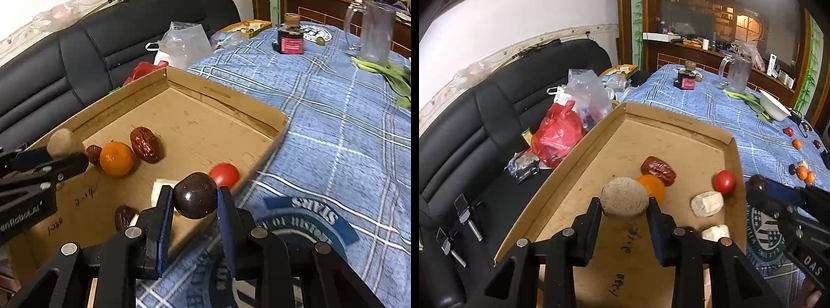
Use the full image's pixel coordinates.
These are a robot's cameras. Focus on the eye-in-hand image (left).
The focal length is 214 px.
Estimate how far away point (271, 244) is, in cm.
6.7
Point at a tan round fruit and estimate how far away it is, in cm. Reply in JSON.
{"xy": [60, 142], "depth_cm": 15.9}
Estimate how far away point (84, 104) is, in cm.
89.8
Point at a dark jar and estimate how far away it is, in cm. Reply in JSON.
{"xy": [291, 39], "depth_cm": 36.4}
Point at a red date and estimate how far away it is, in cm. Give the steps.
Location: (145, 145)
Opposite edges: (136, 155), (156, 135)
Size in the image = √((156 − 136)² + (155 − 135)²) = 28 px
Actual size ≈ 2.9 cm
Depth = focal length × actual size / size in the image = 214 × 2.9 / 28 = 22.2 cm
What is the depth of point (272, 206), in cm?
17.7
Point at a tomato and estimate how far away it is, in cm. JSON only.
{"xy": [225, 175], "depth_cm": 17.7}
